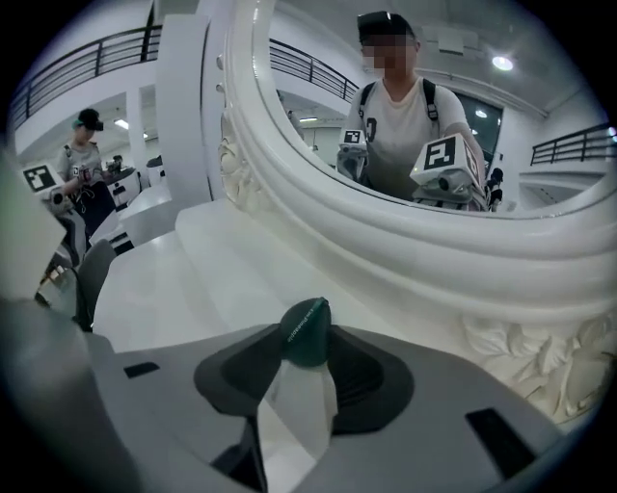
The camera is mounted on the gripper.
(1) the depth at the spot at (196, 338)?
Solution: Somewhere near 0.170 m.
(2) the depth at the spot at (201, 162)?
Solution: Somewhere near 0.667 m.
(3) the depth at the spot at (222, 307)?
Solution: Somewhere near 0.126 m.
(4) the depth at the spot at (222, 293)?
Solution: Somewhere near 0.138 m.
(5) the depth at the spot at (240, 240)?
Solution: Somewhere near 0.210 m.
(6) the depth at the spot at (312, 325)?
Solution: Somewhere near 0.100 m.
